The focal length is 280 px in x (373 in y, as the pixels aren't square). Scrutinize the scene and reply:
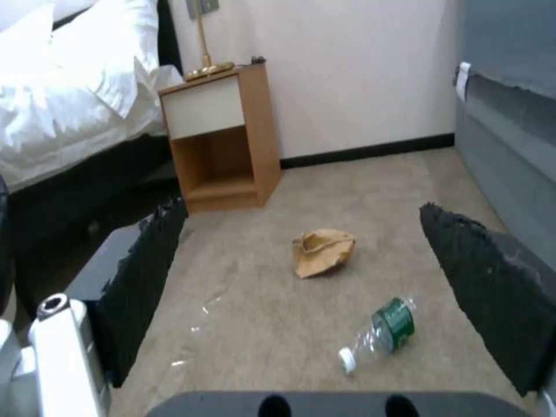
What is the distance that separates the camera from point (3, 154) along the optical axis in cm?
70.8

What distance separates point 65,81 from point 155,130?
357 millimetres

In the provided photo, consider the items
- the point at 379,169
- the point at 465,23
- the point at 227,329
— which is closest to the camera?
the point at 227,329

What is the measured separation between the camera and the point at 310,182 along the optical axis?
4.339 feet

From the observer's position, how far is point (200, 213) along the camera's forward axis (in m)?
1.32

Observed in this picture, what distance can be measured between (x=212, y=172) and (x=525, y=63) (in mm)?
1296

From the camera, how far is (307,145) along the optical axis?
1476 millimetres

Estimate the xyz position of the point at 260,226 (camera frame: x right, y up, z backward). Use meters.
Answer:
(-0.069, -0.049, -1.083)

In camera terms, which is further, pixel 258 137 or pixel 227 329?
pixel 258 137

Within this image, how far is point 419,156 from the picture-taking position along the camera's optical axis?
127.9cm

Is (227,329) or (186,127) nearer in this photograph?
(227,329)

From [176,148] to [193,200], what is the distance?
194 mm

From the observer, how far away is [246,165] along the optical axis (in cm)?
149.6

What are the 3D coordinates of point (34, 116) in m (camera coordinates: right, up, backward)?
(-0.689, 0.198, -0.787)

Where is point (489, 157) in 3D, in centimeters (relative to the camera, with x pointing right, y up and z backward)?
(62.0, 11.6, -81.9)

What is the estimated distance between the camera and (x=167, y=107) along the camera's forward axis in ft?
3.93

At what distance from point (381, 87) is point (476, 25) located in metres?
0.38

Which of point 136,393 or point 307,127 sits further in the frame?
point 307,127

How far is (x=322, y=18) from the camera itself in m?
1.29

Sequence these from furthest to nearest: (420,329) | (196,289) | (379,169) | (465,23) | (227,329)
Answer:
(379,169) → (465,23) → (196,289) → (227,329) → (420,329)

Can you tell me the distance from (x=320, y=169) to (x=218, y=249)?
0.64 m

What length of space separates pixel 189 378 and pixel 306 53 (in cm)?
117.9

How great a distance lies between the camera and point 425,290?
644 millimetres
